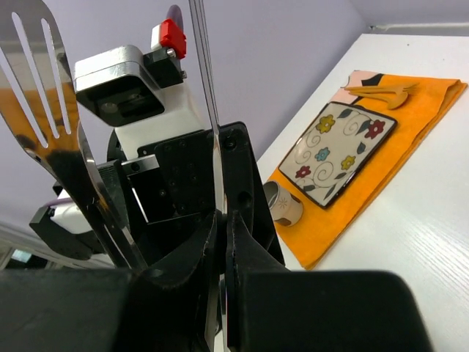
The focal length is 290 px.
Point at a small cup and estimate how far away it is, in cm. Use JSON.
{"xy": [282, 204], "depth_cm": 57.5}
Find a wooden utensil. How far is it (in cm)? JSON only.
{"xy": [396, 100], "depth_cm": 54.6}
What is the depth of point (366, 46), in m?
0.722
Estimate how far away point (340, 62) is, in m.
0.774
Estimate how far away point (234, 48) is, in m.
0.732
